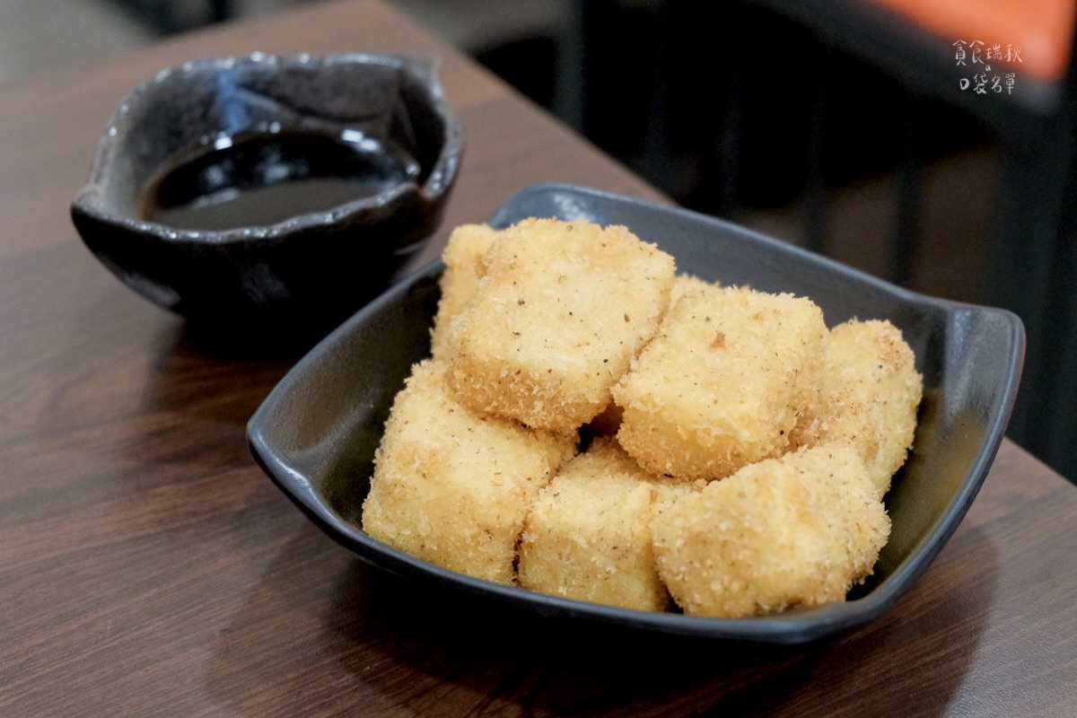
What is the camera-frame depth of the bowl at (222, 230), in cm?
64.0
